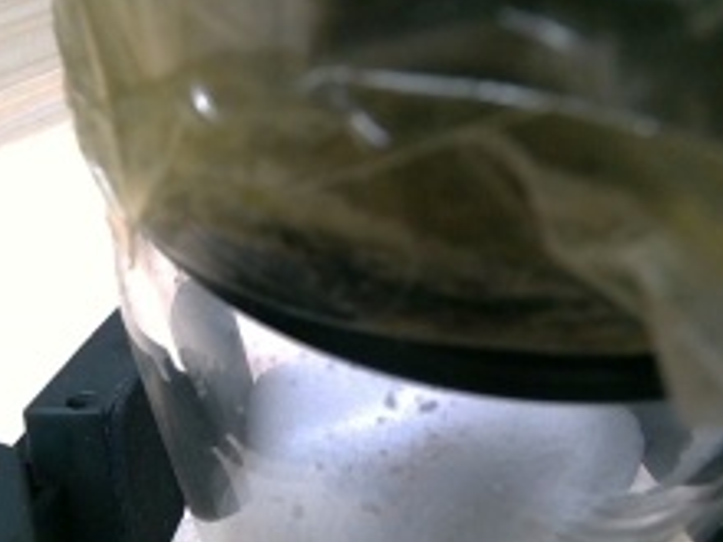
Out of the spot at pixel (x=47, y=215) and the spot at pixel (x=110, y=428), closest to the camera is the spot at pixel (x=110, y=428).
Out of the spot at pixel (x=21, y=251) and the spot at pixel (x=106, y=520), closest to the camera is the spot at pixel (x=106, y=520).
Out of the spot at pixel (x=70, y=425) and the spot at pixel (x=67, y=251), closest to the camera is the spot at pixel (x=70, y=425).
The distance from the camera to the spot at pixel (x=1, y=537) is six centimetres.
